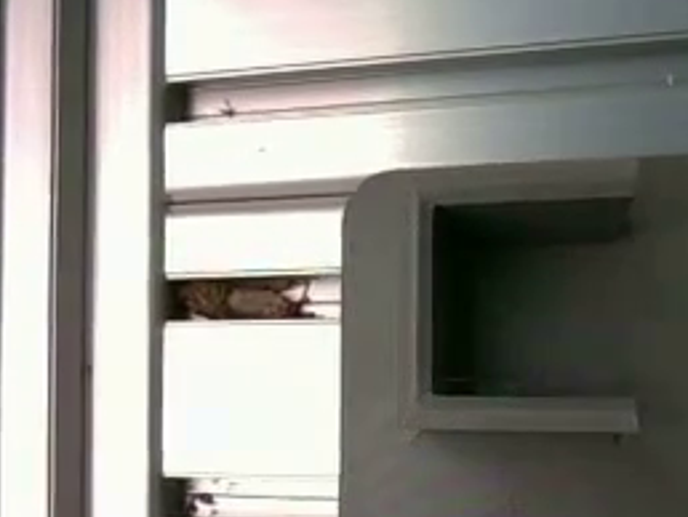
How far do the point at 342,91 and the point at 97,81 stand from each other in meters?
0.045

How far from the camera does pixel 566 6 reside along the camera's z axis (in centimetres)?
18.3

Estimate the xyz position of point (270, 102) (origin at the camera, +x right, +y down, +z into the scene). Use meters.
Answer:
(-0.013, -0.027, 0.191)

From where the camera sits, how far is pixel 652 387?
0.167m

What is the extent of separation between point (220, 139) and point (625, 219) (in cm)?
7.0

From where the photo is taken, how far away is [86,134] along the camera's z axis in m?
0.193

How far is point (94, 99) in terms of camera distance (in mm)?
194

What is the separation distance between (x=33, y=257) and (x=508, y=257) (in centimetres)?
8.3

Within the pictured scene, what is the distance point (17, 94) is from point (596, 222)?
10.3 cm

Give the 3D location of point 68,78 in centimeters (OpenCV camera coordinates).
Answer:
(-5.1, -3.3, 19.3)

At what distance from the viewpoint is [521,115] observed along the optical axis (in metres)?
0.182

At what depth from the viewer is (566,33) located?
18.2 centimetres

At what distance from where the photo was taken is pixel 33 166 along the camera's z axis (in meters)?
0.189

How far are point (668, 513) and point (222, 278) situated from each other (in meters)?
0.082

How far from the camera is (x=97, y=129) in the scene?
0.633ft

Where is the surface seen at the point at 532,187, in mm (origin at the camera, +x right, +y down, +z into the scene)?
(26, -10, 159)

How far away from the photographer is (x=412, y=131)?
186 mm
